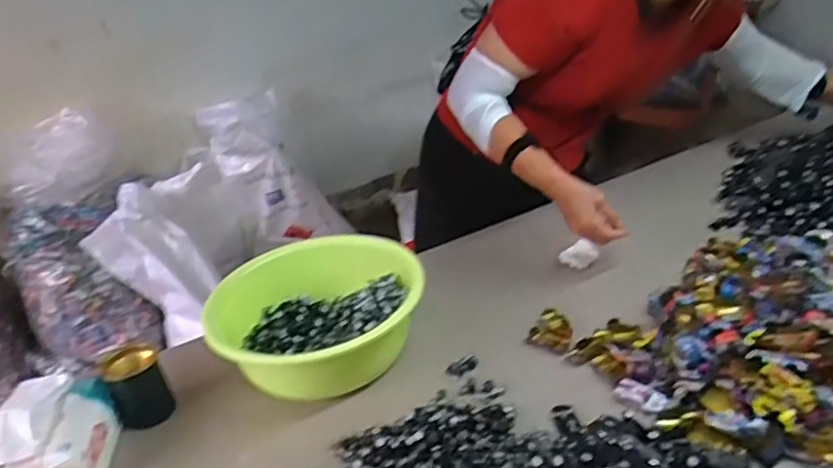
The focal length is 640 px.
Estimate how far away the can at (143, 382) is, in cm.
93.5
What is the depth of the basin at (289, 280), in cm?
101.2
